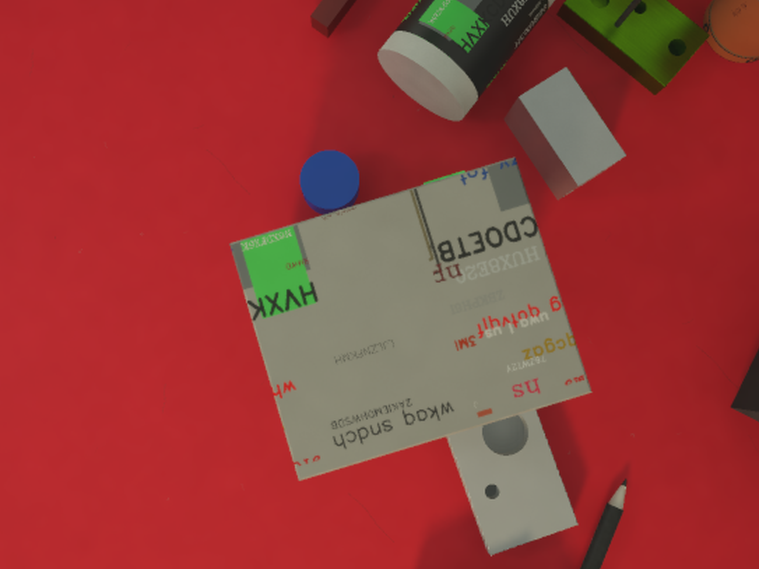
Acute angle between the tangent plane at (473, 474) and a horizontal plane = 0 degrees
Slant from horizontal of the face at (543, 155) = 90 degrees
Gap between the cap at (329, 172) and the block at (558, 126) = 10.8 cm
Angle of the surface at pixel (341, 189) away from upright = 90 degrees
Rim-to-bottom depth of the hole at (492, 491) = 1.0 cm
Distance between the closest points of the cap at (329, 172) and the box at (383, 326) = 3.5 cm
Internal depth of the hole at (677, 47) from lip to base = 1.3 cm
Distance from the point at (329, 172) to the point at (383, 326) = 23.5 cm
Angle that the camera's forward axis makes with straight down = 5 degrees
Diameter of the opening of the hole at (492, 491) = 0.9 cm
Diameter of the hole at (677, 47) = 1.2 cm
